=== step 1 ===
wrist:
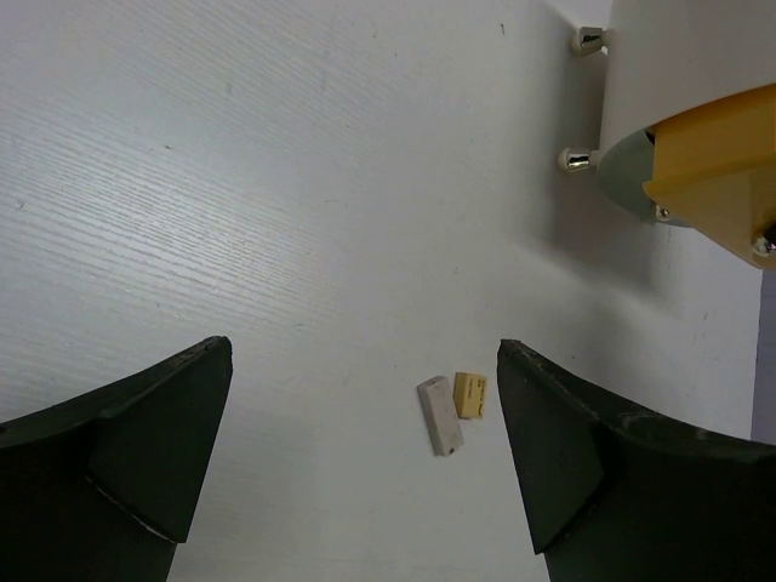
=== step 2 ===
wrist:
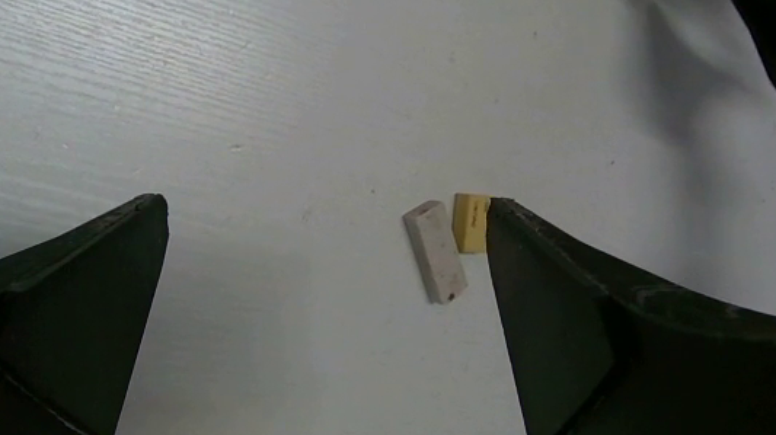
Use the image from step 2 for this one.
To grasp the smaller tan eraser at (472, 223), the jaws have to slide right.
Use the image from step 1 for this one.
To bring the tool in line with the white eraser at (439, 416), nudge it right.
